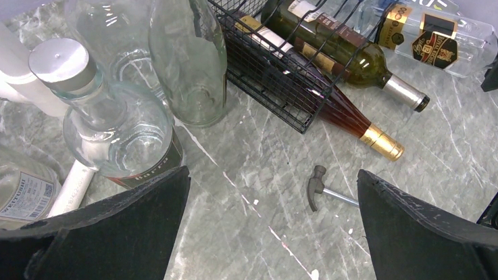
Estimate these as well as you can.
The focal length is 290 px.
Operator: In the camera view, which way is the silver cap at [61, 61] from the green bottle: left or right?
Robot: Left
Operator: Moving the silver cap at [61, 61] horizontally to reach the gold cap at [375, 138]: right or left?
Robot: Right
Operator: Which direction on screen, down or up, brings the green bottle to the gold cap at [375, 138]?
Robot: Down
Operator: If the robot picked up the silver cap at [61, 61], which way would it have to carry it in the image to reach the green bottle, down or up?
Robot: Up
